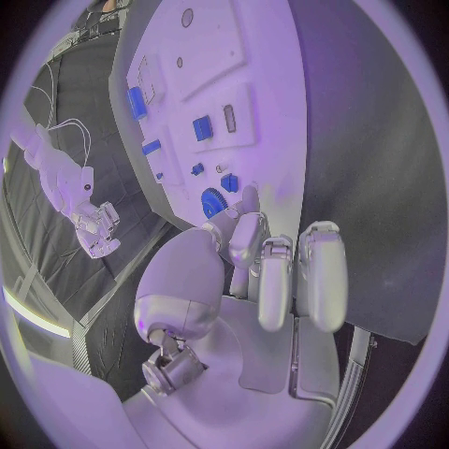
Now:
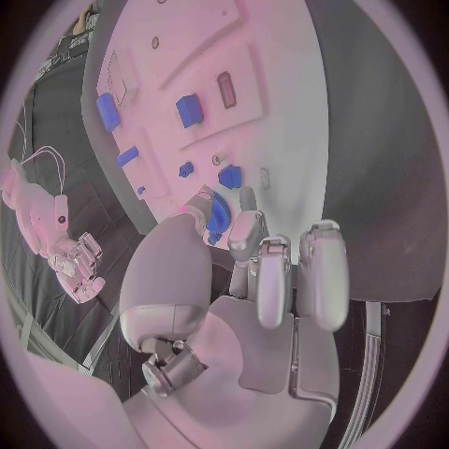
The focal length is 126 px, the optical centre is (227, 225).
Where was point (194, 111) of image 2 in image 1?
[205, 130]
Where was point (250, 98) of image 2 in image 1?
[245, 128]
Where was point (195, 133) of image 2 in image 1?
[206, 144]
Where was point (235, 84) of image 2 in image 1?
[235, 116]
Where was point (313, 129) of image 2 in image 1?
[293, 158]
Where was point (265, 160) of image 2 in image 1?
[255, 176]
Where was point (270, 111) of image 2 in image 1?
[261, 140]
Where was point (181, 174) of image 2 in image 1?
[193, 172]
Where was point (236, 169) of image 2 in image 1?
[234, 178]
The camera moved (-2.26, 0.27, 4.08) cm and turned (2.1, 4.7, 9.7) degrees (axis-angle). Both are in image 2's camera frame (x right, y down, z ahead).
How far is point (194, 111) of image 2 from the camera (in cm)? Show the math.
In image 1: (205, 130)
Lens distortion: too large to triangulate
Depth ≈ 9.8 cm
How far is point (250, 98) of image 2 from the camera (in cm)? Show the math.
In image 1: (245, 128)
Lens distortion: too large to triangulate
Depth ≈ 8.2 cm
